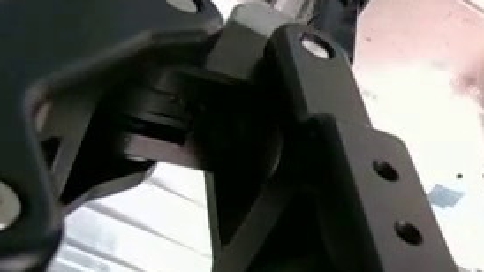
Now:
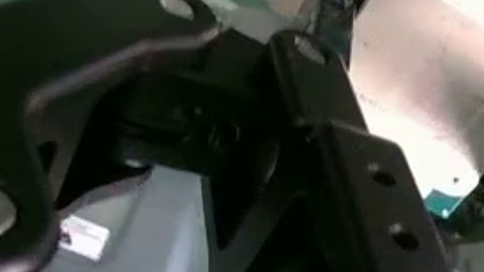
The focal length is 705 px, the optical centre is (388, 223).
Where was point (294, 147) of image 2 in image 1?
on the gripper
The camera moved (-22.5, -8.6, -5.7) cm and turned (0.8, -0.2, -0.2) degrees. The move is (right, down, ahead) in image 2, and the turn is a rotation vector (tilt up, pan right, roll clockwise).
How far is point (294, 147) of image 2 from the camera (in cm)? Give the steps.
In image 1: it moves with the camera, so can't triangulate
Depth ≈ 9.7 cm
